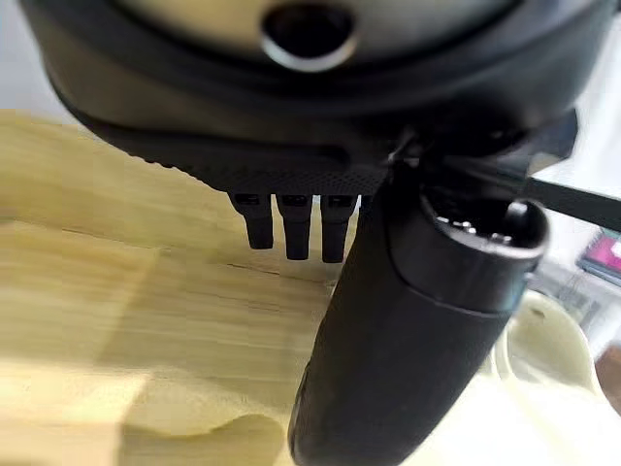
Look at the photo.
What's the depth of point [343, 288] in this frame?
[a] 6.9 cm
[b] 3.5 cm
[a]
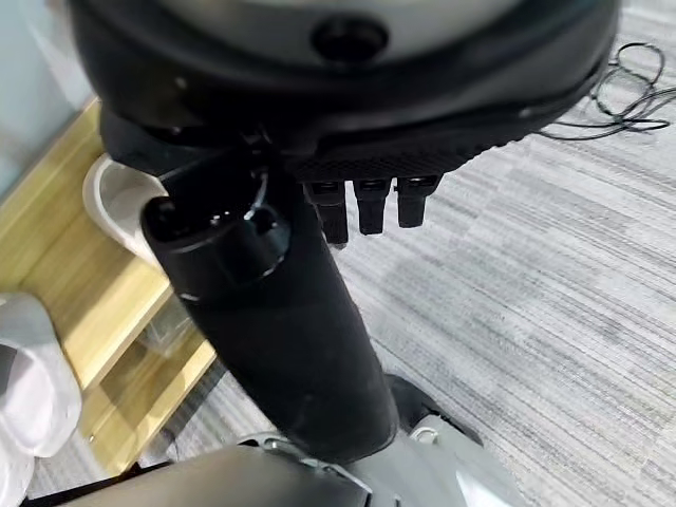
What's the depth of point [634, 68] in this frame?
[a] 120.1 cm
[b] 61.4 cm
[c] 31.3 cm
[b]
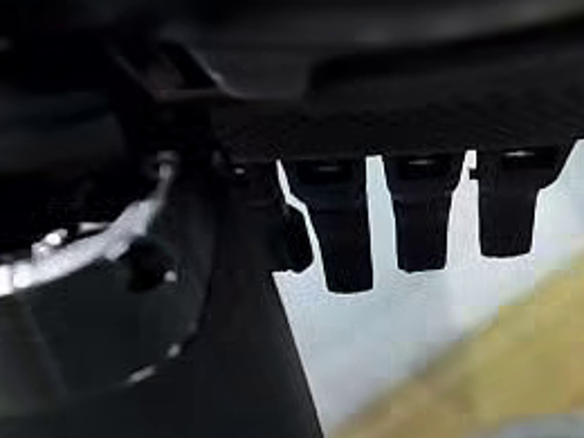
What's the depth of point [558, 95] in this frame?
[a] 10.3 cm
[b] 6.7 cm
[b]
